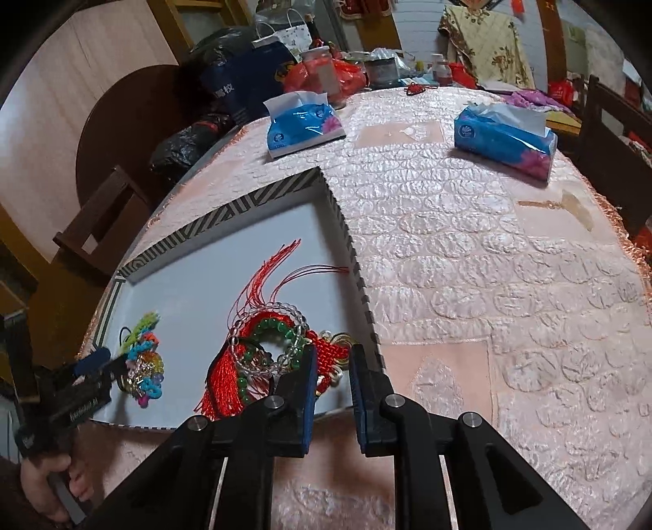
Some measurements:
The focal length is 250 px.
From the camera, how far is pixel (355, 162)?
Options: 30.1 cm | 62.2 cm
30.1 cm
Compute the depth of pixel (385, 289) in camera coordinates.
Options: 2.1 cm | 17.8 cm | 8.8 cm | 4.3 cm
17.8 cm
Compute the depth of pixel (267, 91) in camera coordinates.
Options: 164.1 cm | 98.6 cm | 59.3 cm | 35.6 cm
59.3 cm
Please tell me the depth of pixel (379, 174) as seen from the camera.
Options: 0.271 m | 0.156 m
0.271 m
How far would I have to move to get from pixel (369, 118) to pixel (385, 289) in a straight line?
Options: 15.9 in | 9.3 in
15.9 in
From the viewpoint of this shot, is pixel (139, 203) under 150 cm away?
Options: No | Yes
Yes
